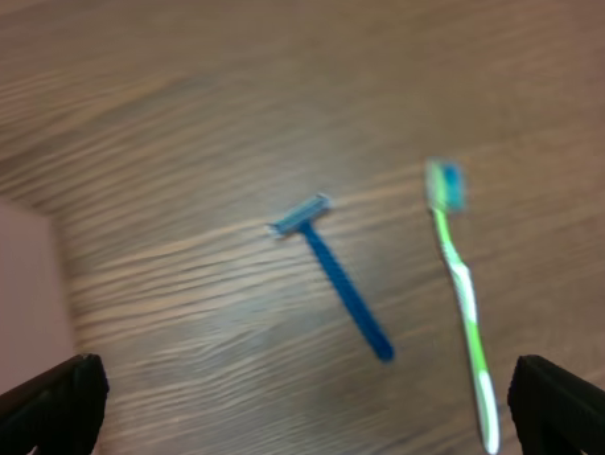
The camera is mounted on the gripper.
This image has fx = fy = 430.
Looking from the camera, where would a wedge on the green toothbrush seen at (444, 184) stop it from drifting sideways into the blue razor seen at (297, 220), right or left?
Answer:
left
Which would be the incorrect pick if the instruction was 'take the one on the left in this view', the green toothbrush seen at (444, 184) or the blue razor seen at (297, 220)?
Answer:
the green toothbrush
